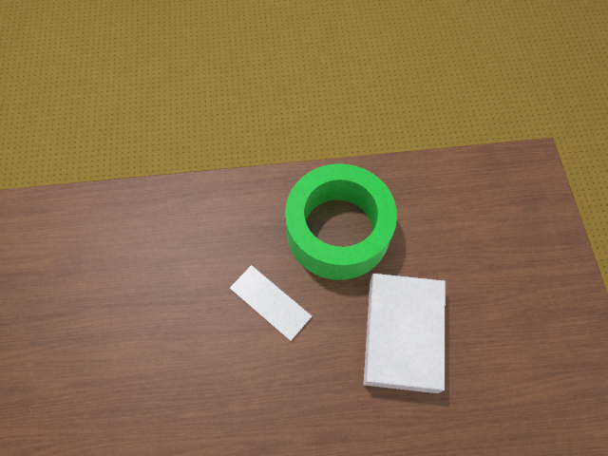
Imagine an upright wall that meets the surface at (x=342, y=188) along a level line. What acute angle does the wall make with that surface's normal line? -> About 90 degrees
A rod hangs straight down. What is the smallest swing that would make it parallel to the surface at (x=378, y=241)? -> About 90 degrees
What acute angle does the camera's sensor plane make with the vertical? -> About 67 degrees
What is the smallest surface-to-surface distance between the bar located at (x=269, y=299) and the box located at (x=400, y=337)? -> About 57 millimetres
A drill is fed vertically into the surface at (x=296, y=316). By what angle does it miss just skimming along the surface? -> About 90 degrees
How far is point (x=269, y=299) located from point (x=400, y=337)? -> About 139 millimetres
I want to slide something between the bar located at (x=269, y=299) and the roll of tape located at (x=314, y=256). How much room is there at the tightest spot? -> About 36 millimetres
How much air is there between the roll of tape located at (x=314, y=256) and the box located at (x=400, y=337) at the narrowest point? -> About 10 millimetres
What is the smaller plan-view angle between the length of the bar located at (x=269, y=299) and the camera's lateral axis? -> About 41 degrees
